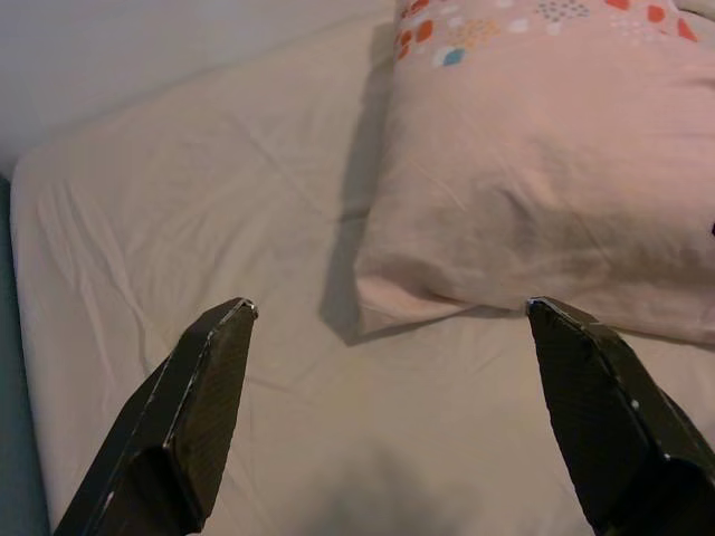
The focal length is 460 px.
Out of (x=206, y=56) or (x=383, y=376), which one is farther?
(x=206, y=56)

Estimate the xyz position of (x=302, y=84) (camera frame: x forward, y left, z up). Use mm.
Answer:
(807, 103, 329)

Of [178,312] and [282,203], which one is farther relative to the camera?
[282,203]

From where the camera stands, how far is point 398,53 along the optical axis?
581mm

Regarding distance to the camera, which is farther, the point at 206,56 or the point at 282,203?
the point at 206,56

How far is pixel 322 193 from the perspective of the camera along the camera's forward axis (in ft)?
2.072

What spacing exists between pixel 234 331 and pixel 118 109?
89.4 cm

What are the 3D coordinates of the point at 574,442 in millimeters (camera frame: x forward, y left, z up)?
(87, -41, -33)

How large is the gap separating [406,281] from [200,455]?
0.388m

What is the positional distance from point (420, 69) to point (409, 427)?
1.247 feet

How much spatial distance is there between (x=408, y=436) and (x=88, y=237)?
0.516 m

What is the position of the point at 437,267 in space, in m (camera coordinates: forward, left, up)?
(0.440, -0.074, 0.002)

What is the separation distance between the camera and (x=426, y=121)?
0.460m

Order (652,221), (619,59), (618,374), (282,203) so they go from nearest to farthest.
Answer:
1. (618,374)
2. (652,221)
3. (619,59)
4. (282,203)

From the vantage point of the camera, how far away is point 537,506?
0.387 m

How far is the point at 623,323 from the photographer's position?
0.436 metres

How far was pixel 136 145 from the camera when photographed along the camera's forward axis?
77.0 cm

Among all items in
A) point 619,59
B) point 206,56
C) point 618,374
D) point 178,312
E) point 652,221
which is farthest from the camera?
point 206,56

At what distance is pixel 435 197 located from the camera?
1.400 ft

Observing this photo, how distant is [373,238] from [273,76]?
53.0cm

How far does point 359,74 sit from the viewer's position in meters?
0.804

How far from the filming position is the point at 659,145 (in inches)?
15.31

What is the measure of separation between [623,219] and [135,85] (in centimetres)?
81.2
